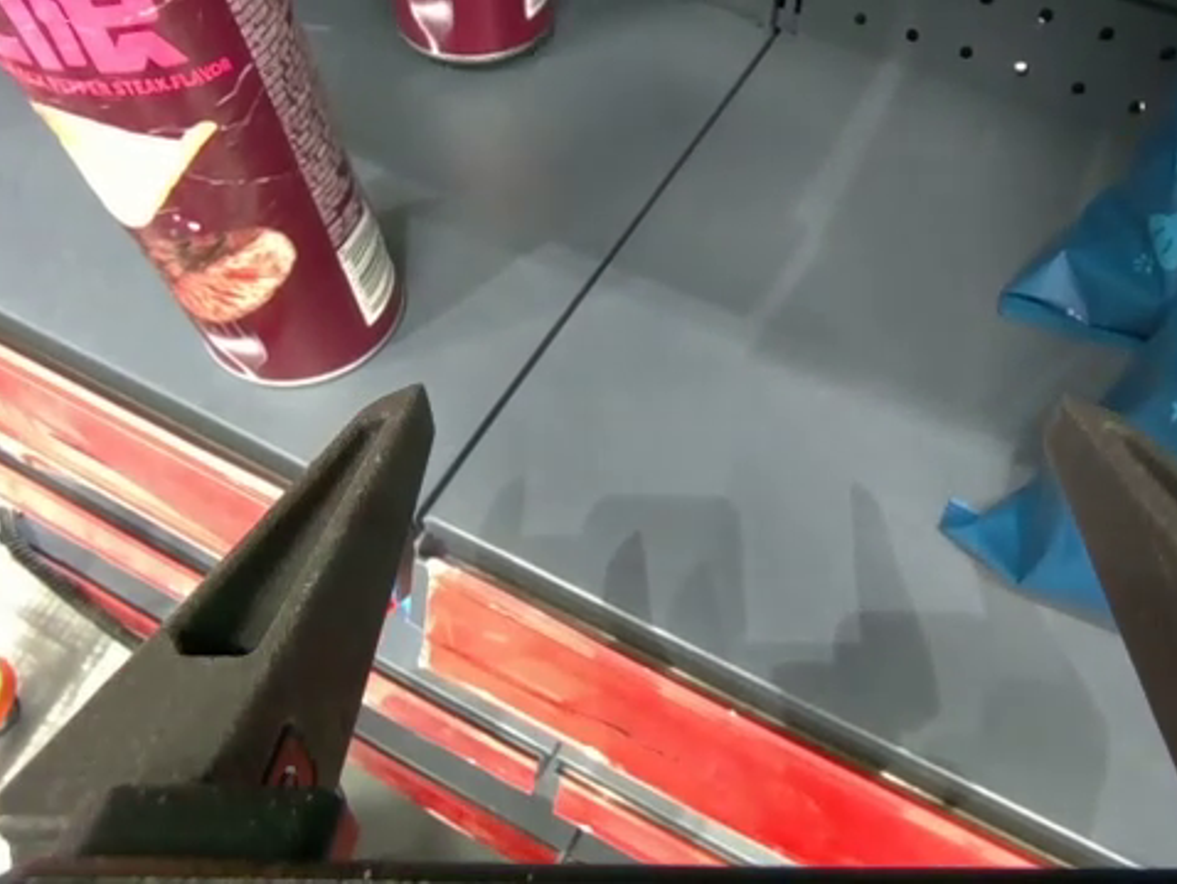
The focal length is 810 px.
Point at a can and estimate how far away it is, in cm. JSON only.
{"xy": [168, 82], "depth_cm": 17.5}
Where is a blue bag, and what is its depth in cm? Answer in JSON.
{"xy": [1099, 284], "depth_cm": 28.4}
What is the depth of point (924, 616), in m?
0.237
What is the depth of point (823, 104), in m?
0.376
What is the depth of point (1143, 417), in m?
0.206
